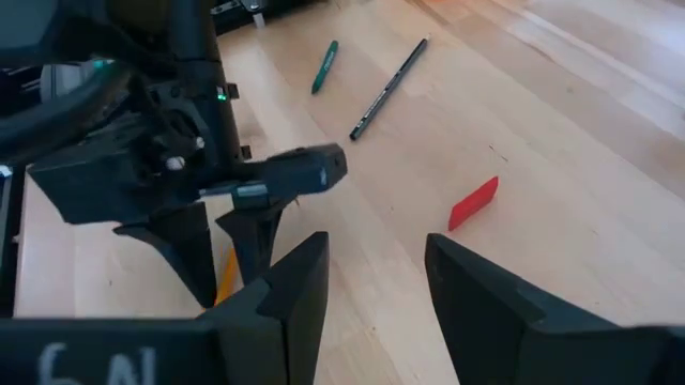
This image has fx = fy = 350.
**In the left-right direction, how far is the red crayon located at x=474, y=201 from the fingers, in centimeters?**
Right by 8.4 centimeters.

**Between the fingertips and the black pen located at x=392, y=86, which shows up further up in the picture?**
The black pen located at x=392, y=86.

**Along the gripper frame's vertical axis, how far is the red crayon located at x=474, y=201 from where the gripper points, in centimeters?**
Down by 3.9 centimeters.

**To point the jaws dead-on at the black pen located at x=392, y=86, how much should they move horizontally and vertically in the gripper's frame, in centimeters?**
Right by 3.9 centimeters, then up by 3.1 centimeters.

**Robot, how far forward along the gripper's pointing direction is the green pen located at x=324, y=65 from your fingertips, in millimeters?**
300 millimeters.

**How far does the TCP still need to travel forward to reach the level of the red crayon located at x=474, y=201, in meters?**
0.135 meters.

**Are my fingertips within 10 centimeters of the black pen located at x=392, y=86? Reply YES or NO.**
NO.

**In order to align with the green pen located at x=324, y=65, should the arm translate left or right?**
Left.

